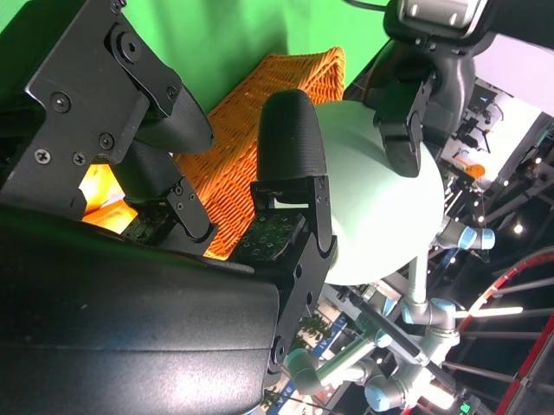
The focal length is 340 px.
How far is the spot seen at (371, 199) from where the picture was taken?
It's roughly 28.4 centimetres from the lens.
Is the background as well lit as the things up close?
No, much of the background on the right is dark, with a few bright lights glowing in it, while the green surface is brightly lit.
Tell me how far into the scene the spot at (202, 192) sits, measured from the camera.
34.1 centimetres, roughly.
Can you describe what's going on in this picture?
Black mechanical gripper fingers fill the foreground, close to an orange woven basket and a smooth, pale, rounded object, with a bright green surface behind them. On the right, the view opens onto a dark indoor space with light-coloured robot arms with blue joint caps, bright lights and a curved red strip. The scene appears tilted on its side.
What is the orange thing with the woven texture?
It looks like a wicker-style basket.
